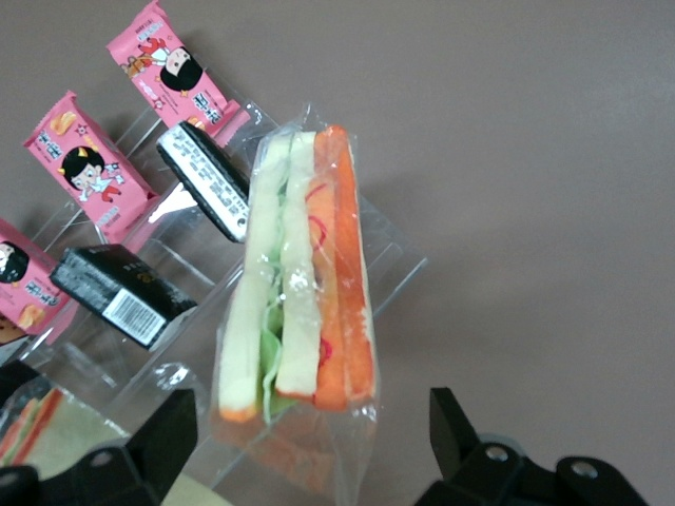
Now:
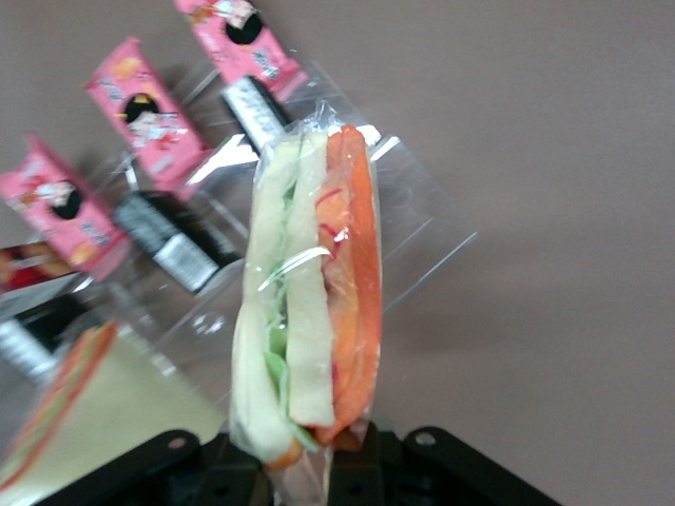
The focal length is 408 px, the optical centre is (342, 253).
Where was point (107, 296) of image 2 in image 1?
[61, 358]
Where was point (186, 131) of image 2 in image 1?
[130, 180]
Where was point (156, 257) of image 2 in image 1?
[104, 314]
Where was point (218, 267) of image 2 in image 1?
[167, 319]
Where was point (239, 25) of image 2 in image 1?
[176, 72]
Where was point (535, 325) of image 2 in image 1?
[503, 338]
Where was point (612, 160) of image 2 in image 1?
[555, 171]
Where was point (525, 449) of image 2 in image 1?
hidden
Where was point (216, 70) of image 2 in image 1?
[159, 117]
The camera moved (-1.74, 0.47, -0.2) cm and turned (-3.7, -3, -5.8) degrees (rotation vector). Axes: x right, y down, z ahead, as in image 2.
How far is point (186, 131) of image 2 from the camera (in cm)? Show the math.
Same point in image 1: (130, 180)
Lens distortion: small
With the camera's turn undone = (130, 180) rotated by (3.7, 3, 5.8) degrees = (163, 135)
Shift in x = 163 - 186 = -23 px
Pixels from centre = 163 - 342 = -179 px
Depth = (focal length * move right - pixels from centre * move ahead) / shift = (408 * (-1.74) - (-179) * (-0.2)) / (-23) = (-709.92 - 35.8) / (-23) = -745.72 / (-23) = 32.4 cm
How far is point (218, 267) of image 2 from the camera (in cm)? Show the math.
Same point in image 1: (167, 319)
Lens distortion: small
With the camera's turn undone = (167, 319) rotated by (3.7, 3, 5.8) degrees = (189, 275)
Shift in x = 189 - 218 = -29 px
Pixels from centre = 189 - 342 = -153 px
Depth = (focal length * move right - pixels from centre * move ahead) / shift = (408 * (-1.74) - (-153) * (-0.2)) / (-29) = (-709.92 - 30.6) / (-29) = -740.52 / (-29) = 25.5 cm
